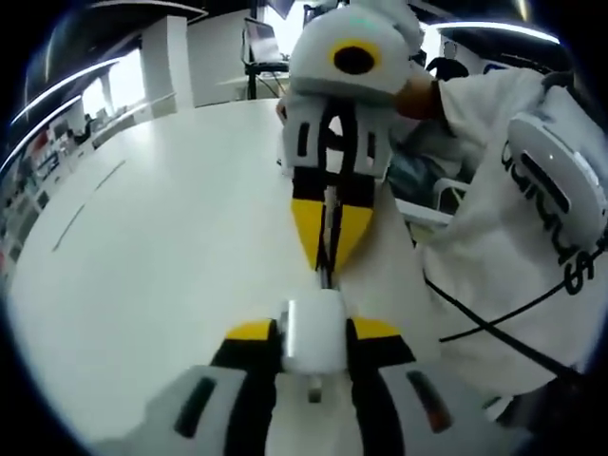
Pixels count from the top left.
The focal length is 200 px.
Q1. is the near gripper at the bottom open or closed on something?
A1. closed on a white object

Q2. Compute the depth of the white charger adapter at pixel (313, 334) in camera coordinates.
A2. 3.5 inches

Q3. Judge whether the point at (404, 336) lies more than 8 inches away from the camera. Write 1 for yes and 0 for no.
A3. 0

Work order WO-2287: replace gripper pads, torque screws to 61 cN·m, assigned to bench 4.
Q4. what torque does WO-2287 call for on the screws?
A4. WO-2287 calls for 61 cN·m.

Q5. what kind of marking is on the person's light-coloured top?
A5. dark printed lettering

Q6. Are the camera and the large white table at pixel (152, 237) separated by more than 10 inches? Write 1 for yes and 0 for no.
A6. 0

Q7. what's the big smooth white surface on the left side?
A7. a table top

